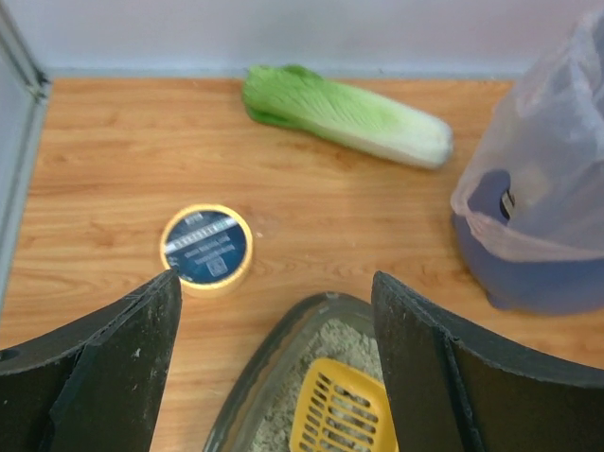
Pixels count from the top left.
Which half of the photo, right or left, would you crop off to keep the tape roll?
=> right
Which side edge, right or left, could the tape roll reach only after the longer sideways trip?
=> right
